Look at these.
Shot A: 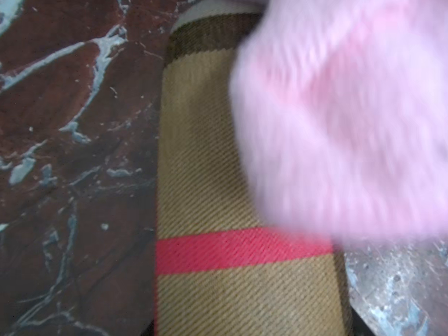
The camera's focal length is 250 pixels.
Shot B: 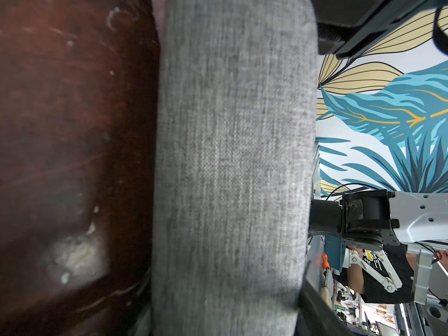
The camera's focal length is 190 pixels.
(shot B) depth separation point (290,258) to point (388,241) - 9.6 inches
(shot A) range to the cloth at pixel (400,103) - 1.4 inches
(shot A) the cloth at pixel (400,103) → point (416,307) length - 4.0 inches
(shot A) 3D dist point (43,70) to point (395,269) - 7.7 inches
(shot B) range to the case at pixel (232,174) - 2.4 inches
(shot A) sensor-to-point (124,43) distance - 5.7 inches
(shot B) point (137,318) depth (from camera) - 2.8 inches
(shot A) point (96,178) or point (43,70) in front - point (96,178)
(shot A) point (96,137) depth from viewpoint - 5.1 inches
